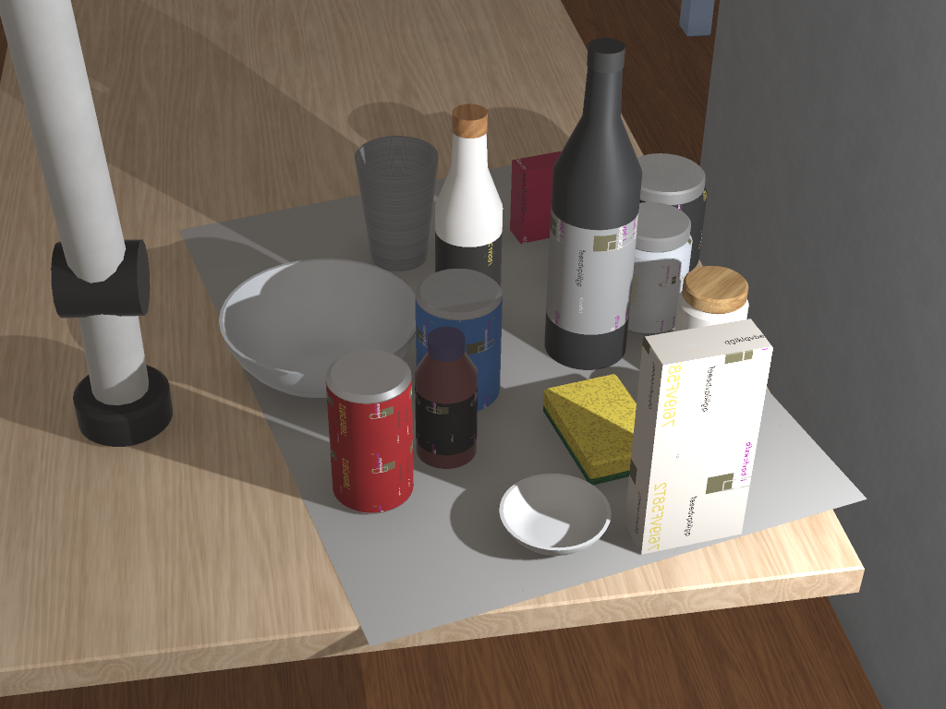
**What is the distance between the sponge at <594, 426> and the spot at pixel <597, 72>, measured point to point (inches)? Format: JSON**
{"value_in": 11.5}

**Does the box at <696, 434> appear closer to the camera than the cup at <397, 198> in this picture? Format: JSON**
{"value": true}

**Please tell me the depth of the spot at pixel <597, 72> as seen from the camera. Answer in inches. Format: JSON**
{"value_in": 45.9}

**When you look at this picture and think about how far things are from the camera, which would you say is nearer, the spot at pixel <586, 642> or the sponge at <594, 426>? Format: JSON**
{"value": "sponge at <594, 426>"}

**Give me the range from the camera to the bottle at <446, 402>. Answer in inches. Format: JSON**
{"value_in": 45.7}

**Order the spot at pixel <868, 438> and the spot at pixel <247, 165> by distance to the camera: which is closest? Format: JSON**
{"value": "spot at pixel <247, 165>"}

**Depth reading at the spot at pixel <737, 448> (inches)? Format: JSON**
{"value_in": 42.8}

